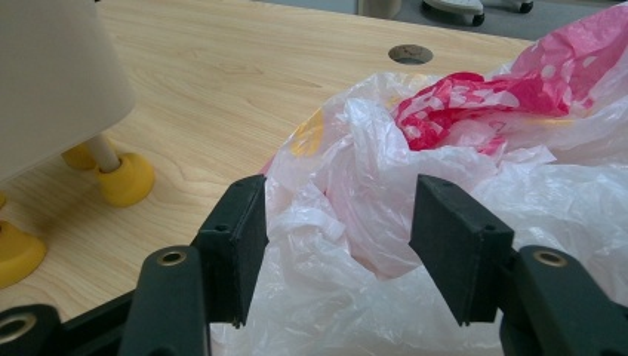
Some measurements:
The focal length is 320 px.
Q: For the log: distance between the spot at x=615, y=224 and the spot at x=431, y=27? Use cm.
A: 37.1 cm.
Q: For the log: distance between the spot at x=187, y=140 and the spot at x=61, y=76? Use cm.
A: 13.0 cm.
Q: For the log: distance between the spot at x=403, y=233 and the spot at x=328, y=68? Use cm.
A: 26.2 cm.
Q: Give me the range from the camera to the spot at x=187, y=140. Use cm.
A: 28.2 cm.
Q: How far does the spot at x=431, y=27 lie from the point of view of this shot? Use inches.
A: 16.0 in.
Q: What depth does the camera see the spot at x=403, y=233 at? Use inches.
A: 5.1 in.
